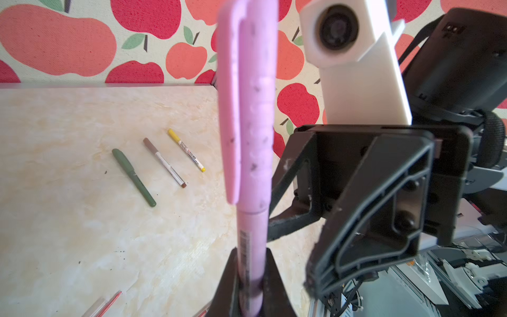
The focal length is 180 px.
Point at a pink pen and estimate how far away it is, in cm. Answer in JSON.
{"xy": [247, 30], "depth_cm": 4.1}
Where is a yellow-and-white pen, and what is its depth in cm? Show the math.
Pixel: (171, 133)
Edge pixels: (168, 130), (205, 170)
Size in the image = √((205 − 168)² + (170 − 130)²) = 54 px
Physical size ≈ 14.2 cm
Distance = focal length × physical size / size in the image = 180 × 14.2 / 54 = 47.3 cm
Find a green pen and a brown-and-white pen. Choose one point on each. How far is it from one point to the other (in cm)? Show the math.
Green pen: pixel (118, 154), depth ≈ 35.7 cm
Brown-and-white pen: pixel (148, 143), depth ≈ 41.2 cm
Gap across the image ≈ 3.8 cm
Depth gap = 41.2 − 35.7 = 5.5 cm
Straight-line distance = √(gap across the image² + depth gap²) = √(3.8² + 5.5²) = 6.7 cm
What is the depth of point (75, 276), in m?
0.236
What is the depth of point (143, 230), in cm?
31.1
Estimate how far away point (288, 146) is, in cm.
12.8
